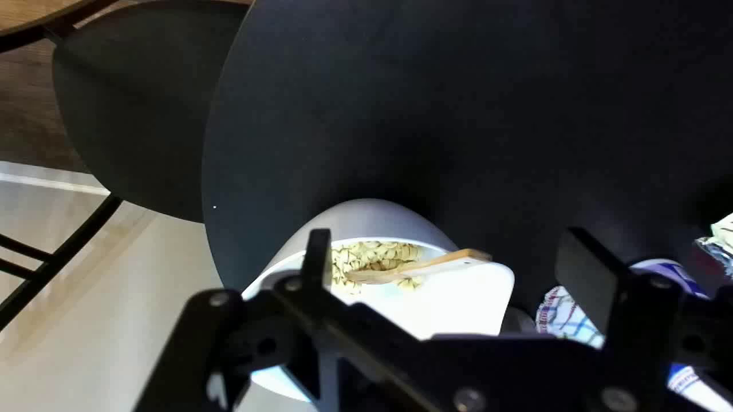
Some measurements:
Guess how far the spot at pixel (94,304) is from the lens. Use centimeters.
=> Depth: 109.0 centimeters.
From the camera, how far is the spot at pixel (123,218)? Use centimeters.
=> The spot at pixel (123,218) sits about 141.2 centimeters away.
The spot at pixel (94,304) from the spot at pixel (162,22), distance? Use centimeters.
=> Around 77.7 centimeters, point to point.
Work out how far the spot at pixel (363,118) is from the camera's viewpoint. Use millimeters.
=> Around 490 millimeters.
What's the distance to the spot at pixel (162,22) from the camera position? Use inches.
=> About 27.5 inches.
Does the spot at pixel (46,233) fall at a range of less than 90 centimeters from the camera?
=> No.
